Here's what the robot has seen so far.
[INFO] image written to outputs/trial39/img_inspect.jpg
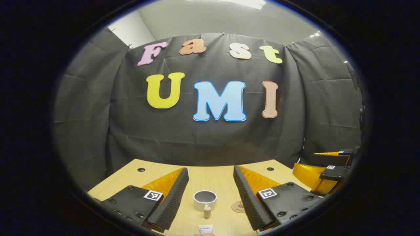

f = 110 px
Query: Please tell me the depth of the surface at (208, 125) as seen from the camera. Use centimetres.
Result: 59.1 centimeters
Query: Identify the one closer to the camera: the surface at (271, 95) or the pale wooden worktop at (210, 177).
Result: the pale wooden worktop at (210, 177)
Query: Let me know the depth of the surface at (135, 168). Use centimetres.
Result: 40.5 centimeters
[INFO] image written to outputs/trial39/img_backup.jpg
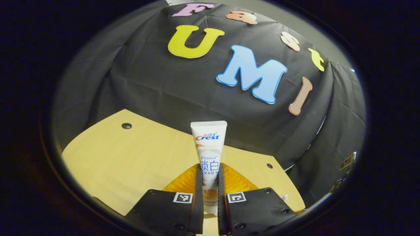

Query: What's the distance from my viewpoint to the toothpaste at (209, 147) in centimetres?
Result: 9.2 centimeters
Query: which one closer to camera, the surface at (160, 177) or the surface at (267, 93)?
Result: the surface at (160, 177)
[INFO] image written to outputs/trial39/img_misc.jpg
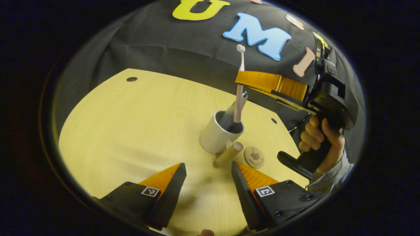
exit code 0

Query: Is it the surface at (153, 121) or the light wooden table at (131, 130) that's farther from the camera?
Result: the surface at (153, 121)
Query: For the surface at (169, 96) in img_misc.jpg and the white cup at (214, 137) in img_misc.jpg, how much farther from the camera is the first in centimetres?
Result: 14.6 centimeters
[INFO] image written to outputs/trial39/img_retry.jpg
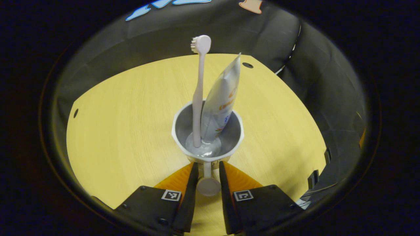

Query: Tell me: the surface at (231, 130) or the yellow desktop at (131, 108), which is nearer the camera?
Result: the surface at (231, 130)
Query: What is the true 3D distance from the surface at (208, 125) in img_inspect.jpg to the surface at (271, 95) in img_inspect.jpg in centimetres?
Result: 46.8 centimeters
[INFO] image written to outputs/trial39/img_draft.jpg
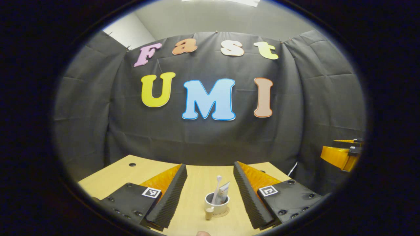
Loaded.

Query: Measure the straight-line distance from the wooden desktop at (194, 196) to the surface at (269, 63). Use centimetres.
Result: 92.5 centimeters
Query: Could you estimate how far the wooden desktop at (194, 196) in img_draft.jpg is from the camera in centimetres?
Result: 28.6 centimeters
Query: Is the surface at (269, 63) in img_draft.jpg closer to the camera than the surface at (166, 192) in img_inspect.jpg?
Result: no
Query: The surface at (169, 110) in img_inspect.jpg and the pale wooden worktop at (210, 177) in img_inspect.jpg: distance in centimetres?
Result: 45.8 centimeters
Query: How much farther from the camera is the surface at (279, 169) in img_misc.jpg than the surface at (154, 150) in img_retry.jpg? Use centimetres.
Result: 11.4 centimeters
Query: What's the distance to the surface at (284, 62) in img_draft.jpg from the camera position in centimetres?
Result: 51.6 centimeters
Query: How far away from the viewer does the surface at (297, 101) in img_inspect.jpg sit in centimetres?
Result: 58.0 centimeters
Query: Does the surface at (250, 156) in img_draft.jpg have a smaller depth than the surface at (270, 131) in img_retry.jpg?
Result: no
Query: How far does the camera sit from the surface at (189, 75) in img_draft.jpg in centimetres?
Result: 55.6 centimeters
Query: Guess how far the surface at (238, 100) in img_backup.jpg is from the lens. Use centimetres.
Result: 53.6 centimeters
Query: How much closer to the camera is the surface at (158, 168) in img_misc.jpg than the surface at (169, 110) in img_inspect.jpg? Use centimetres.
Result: 39.2 centimeters
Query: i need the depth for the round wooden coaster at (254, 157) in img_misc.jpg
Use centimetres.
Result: 30.4 centimeters
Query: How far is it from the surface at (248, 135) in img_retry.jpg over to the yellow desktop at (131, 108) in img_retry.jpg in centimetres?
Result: 31.3 centimeters
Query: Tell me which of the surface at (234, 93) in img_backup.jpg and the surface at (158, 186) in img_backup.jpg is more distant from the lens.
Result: the surface at (234, 93) in img_backup.jpg
